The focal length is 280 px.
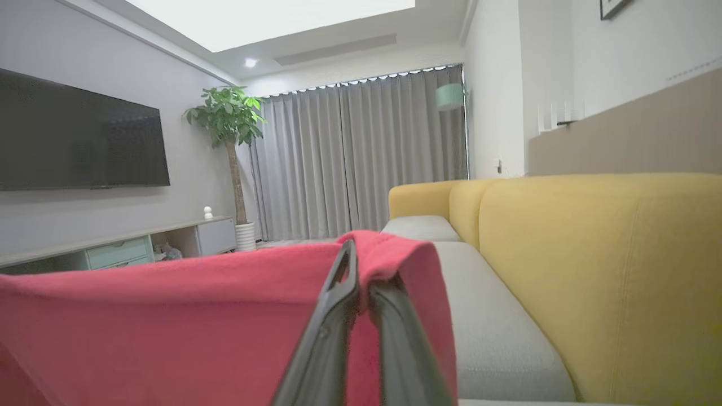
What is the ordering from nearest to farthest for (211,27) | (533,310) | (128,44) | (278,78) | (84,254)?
(533,310) → (84,254) → (128,44) → (211,27) → (278,78)

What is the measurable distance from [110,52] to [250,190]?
2086 millimetres

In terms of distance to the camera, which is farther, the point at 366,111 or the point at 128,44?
the point at 366,111

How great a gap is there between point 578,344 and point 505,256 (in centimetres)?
50.1

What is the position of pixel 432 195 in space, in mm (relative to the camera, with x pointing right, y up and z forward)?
(704, 293, 2712)

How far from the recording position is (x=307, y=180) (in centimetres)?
387.5

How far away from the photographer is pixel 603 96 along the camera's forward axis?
1.246 metres

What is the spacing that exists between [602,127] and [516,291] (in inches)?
24.93

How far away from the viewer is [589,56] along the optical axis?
4.329ft

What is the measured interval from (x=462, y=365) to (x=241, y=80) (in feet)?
14.612

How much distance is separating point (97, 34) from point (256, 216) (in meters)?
2.492

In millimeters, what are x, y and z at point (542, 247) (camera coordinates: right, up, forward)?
(458, -56, 693)

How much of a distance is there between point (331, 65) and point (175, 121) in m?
1.989

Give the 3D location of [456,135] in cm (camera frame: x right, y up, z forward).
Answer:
(118.0, 111.3, 343.1)

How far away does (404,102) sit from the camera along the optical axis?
3491 mm

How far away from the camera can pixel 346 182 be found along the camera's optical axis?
377.3 centimetres

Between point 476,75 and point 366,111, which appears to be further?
point 366,111

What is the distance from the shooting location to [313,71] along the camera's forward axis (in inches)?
143.05

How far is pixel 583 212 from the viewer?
541 mm

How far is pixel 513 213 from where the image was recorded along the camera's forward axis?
923mm

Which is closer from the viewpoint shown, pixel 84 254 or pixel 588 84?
pixel 588 84

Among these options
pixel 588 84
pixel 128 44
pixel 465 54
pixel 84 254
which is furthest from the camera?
pixel 465 54

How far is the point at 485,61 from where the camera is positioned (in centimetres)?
232.2
